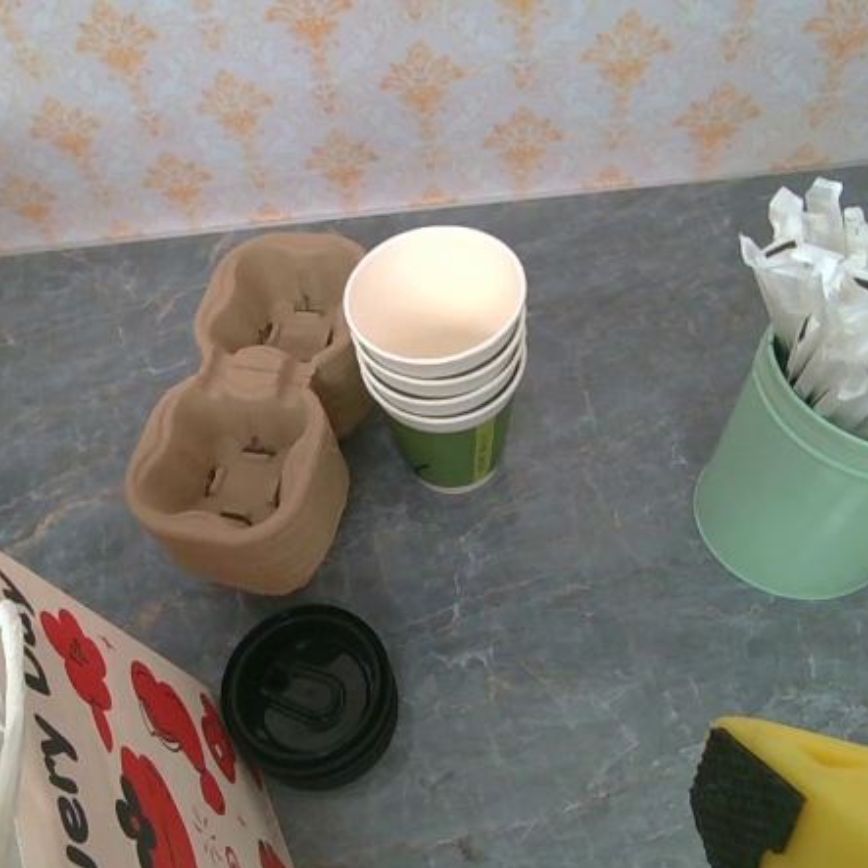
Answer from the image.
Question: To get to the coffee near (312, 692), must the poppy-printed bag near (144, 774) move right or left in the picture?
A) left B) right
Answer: B) right

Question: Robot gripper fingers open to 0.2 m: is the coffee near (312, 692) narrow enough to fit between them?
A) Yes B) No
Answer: A) Yes

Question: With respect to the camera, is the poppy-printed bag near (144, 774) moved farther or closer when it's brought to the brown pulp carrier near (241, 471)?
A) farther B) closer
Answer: A) farther

